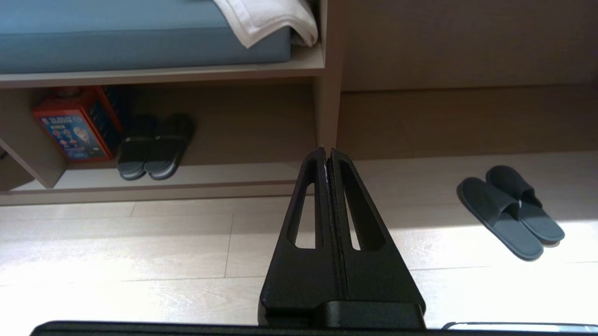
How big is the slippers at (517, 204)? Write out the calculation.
Physical size ≈ 17.9 cm
Edge pixels: (490, 231), (534, 189)
Size in pixels = √((534 - 490)² + (231 - 189)²) = 61 px
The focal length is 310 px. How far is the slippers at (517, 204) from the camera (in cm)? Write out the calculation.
Distance from the camera = focal length × physical size / size in pixels = 310 × 17.9 / 61 = 91.0 cm
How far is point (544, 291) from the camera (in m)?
0.74
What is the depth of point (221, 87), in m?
1.19
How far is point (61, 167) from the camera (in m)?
0.91
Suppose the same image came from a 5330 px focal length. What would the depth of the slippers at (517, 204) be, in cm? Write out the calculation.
Distance from the camera = focal length × physical size / size in pixels = 5330 × 17.9 / 61 = 1564.0 cm
